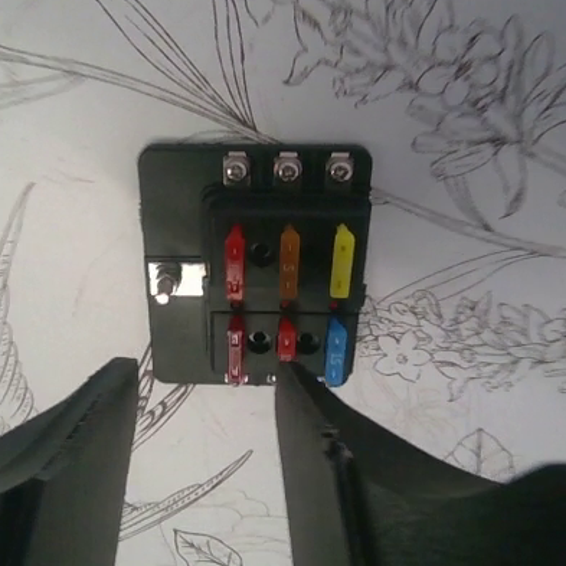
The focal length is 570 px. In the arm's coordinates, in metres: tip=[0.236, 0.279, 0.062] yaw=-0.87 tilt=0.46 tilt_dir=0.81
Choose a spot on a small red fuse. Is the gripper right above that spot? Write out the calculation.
Small red fuse: pixel (236, 326)
Spot straight below the gripper: (202, 318)
Offset right in the picture: about 0.011 m
Offset up in the picture: about 0.000 m
Picture right, in the arm's axes = (cos(yaw), sin(yaw)) = (cos(-0.87), sin(-0.87)) = (0.645, -0.764)
Picture up, in the arm's axes = (-sin(yaw), cos(yaw)) = (0.764, 0.645)
Move = offset right * picture right + offset up * picture up = 0.011 * (0.645, -0.764) + 0.000 * (0.764, 0.645) = (0.007, -0.008) m
New position = tip + move = (0.236, 0.279) + (0.007, -0.008) = (0.243, 0.271) m
Length of the move = sqrt(0.007^2 + (-0.008)^2) = 0.011 m
Lined up (within 0.02 m)? 0.011 < 0.02, so yes
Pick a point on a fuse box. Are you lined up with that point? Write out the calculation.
Fuse box: pixel (257, 228)
Spot straight below the gripper: (202, 318)
Offset right in the picture: about 0.017 m
Offset up in the picture: about 0.031 m
Picture right, in the arm's axes = (cos(yaw), sin(yaw)) = (cos(-0.87), sin(-0.87)) = (0.645, -0.764)
Picture up, in the arm's axes = (-sin(yaw), cos(yaw)) = (0.764, 0.645)
Move = offset right * picture right + offset up * picture up = 0.017 * (0.645, -0.764) + 0.031 * (0.764, 0.645) = (0.035, 0.007) m
New position = tip + move = (0.236, 0.279) + (0.035, 0.007) = (0.271, 0.286) m
Length of the move = sqrt(0.035^2 + 0.007^2) = 0.036 m
Lined up (within 0.02 m)? 0.036 >= 0.02, so no
